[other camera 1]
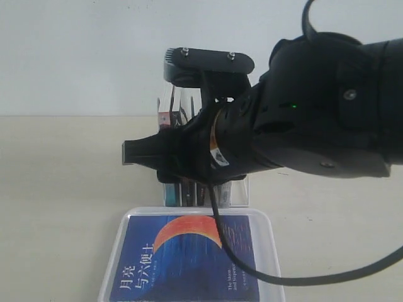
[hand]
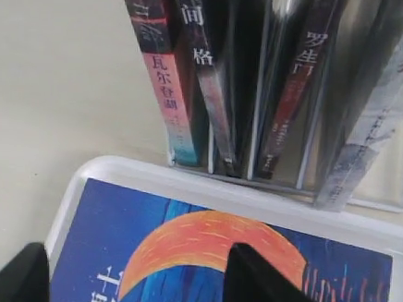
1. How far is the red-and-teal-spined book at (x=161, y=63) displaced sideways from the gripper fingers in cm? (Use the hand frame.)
right 1.2 cm
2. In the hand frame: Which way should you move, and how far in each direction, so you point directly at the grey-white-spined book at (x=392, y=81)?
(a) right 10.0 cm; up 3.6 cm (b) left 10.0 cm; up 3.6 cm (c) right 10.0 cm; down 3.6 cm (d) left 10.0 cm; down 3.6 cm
(a)
